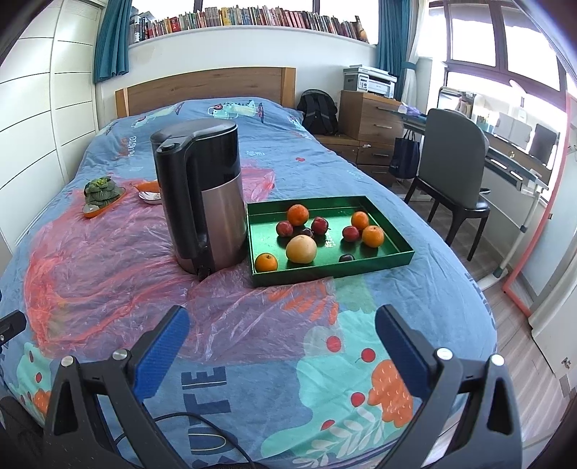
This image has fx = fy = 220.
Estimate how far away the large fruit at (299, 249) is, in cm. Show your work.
Physical span ≈ 5.1 cm
Opposite edges: (285, 249), (316, 249)
Span in pixels = 316 − 285 = 31 px
Depth = focal length × physical span / span in pixels = 220 × 5.1 / 31 = 36.2 cm
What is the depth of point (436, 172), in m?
0.924
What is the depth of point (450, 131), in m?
0.733
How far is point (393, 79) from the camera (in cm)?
136.1
